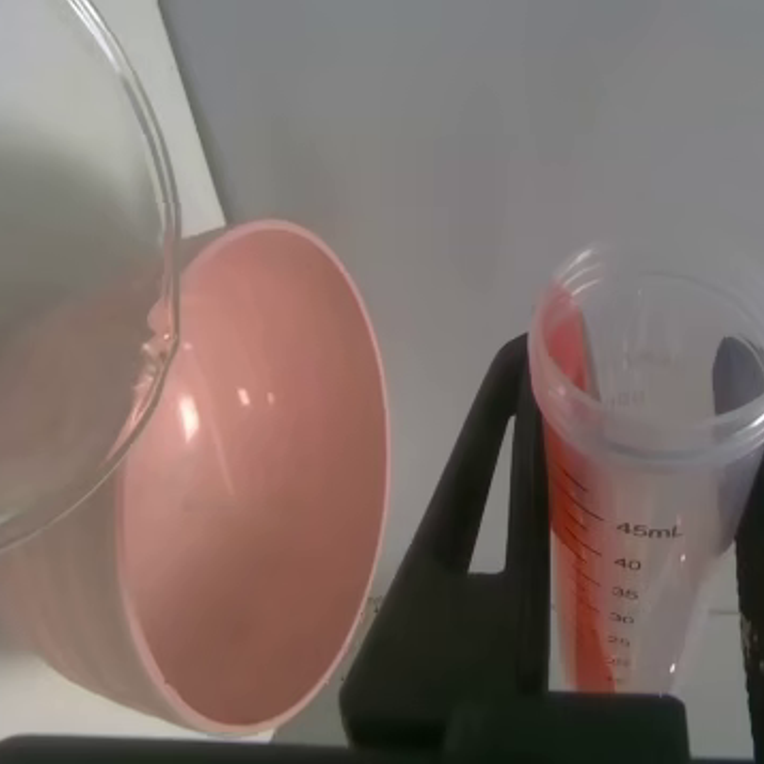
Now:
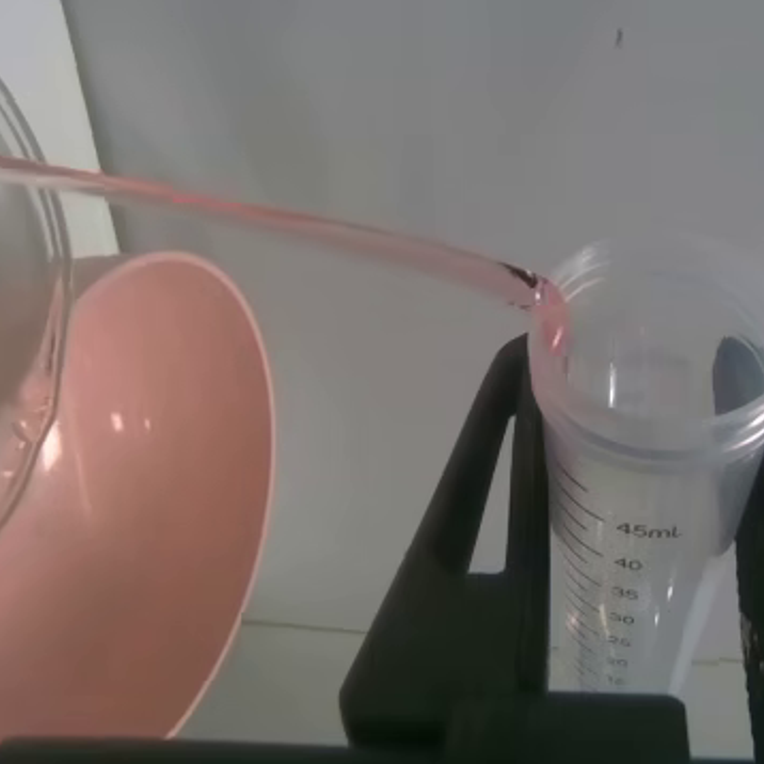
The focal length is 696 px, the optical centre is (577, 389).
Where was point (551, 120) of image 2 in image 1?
[626, 52]
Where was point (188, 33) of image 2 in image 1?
[271, 22]
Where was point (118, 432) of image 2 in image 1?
[246, 406]
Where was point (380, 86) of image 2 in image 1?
[453, 44]
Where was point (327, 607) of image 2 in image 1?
hidden
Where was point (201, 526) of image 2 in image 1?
[329, 495]
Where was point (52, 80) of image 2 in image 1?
[158, 86]
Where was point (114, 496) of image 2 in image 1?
[249, 471]
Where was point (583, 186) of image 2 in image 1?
[666, 117]
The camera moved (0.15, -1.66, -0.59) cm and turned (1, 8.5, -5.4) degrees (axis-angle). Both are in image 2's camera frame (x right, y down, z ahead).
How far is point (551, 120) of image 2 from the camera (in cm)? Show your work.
In image 1: (626, 52)
Lens distortion: small
Without the rotation = (626, 52) rotated by (-1, -8.5, 5.4) degrees = (553, 69)
Shift in y = 69 - 120 = -51 px
Pixels from centre = 69 - 389 = -320 px
Depth = (focal length * move down - pixels from centre * move ahead) / shift = (696 * (-1.66) - (-320) * (-0.59)) / (-51) = (-1155.36 - 188.8) / (-51) = -1344.16 / (-51) = 26.4 cm
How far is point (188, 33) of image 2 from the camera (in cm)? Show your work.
In image 1: (271, 22)
Lens distortion: small
Without the rotation = (271, 22) rotated by (-1, -8.5, 5.4) degrees = (182, -24)
Shift in y = -24 - 33 = -57 px
Pixels from centre = -24 - 389 = -413 px
Depth = (focal length * move down - pixels from centre * move ahead) / shift = (696 * (-1.66) - (-413) * (-0.59)) / (-57) = (-1155.36 - 243.67) / (-57) = -1399.03 / (-57) = 24.5 cm
